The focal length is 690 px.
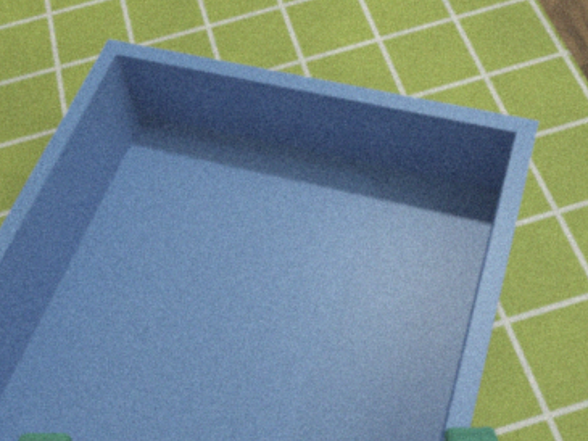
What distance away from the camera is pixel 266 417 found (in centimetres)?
20.8

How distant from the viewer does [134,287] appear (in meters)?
0.236

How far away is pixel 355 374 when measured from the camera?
21.1cm

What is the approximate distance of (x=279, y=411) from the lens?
208 millimetres

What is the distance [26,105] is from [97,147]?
61mm

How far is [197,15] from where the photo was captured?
302mm

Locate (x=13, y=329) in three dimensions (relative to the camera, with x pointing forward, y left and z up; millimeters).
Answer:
(220, 89, -35)

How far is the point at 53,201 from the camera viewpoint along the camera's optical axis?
0.228 meters

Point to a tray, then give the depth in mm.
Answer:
[224,356], 219 mm

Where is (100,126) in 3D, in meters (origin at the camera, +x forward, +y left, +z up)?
(0.245, 0.067, 0.032)

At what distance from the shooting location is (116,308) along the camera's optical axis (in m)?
0.233

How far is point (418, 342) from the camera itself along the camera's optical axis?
21.4cm
